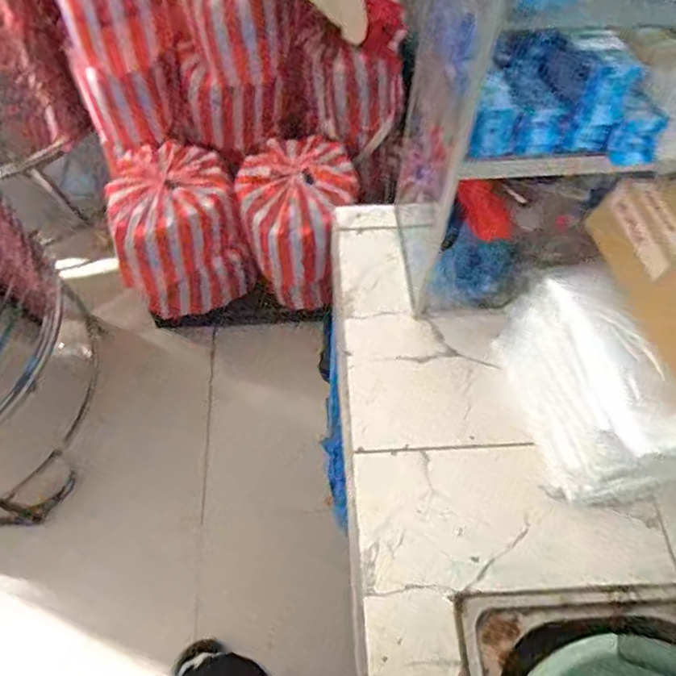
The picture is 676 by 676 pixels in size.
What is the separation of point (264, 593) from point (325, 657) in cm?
23.6

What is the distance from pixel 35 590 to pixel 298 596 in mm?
789

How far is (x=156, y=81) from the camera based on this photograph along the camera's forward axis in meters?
1.401

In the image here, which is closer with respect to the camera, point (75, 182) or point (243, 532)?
point (243, 532)

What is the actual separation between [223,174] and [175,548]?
112.1 centimetres

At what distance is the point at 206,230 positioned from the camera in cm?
145.9

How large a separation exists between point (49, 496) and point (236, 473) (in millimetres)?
508

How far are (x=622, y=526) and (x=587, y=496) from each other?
8.9cm

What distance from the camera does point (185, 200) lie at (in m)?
1.356

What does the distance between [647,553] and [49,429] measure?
1303 mm

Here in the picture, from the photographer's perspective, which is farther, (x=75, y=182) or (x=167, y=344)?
(x=75, y=182)

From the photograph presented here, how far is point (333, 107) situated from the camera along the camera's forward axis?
147.5cm

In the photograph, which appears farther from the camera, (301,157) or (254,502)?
(254,502)

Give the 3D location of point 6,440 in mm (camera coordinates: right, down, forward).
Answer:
(-771, 239, 1346)

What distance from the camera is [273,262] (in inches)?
58.66

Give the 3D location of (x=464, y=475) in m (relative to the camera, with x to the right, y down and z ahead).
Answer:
(0.171, 0.186, 0.783)

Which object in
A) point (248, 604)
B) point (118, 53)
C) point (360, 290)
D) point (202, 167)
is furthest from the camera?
point (248, 604)

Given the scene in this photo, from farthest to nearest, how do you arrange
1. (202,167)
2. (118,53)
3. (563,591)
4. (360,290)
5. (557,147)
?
(202,167) > (118,53) > (360,290) > (563,591) > (557,147)

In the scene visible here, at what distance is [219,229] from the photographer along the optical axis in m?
1.482

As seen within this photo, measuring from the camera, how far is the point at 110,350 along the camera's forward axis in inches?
65.20

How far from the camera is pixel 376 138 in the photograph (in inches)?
60.89

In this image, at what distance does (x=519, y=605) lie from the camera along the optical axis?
2.355ft

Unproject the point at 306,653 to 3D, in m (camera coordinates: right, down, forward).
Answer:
(-0.082, 0.811, 1.492)
